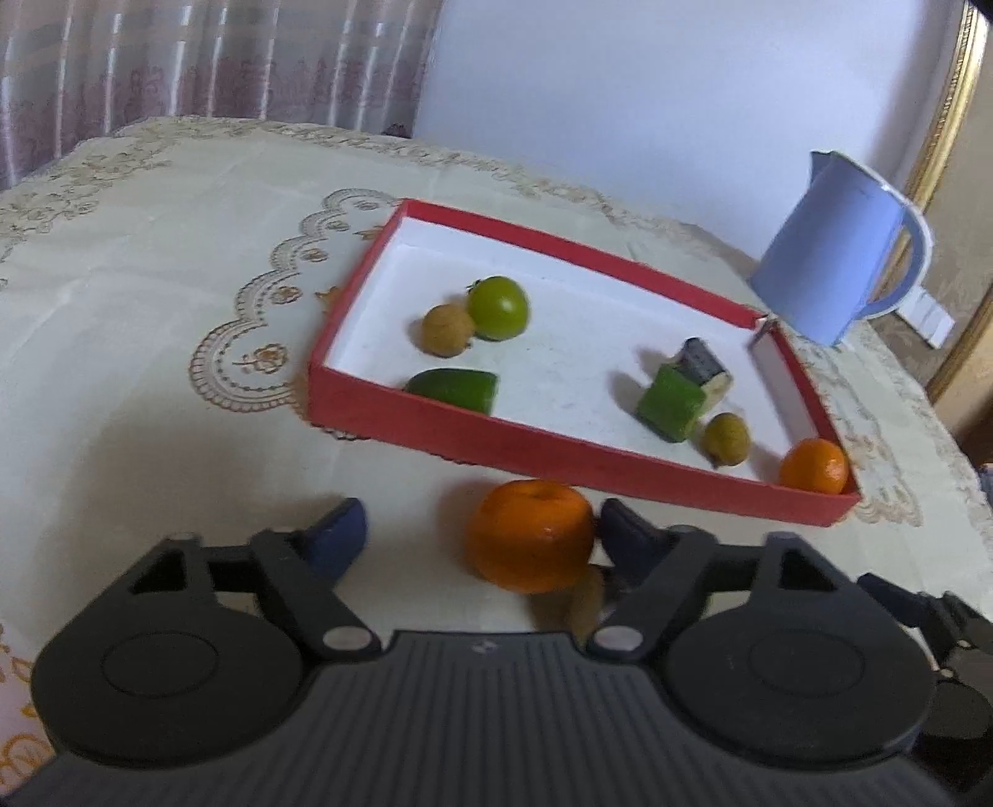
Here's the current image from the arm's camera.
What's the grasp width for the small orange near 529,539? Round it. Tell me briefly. Best guess: 4cm.
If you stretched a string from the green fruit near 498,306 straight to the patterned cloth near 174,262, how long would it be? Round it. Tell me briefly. Looks like 21cm.
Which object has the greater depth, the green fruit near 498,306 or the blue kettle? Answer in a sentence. My answer is the blue kettle.
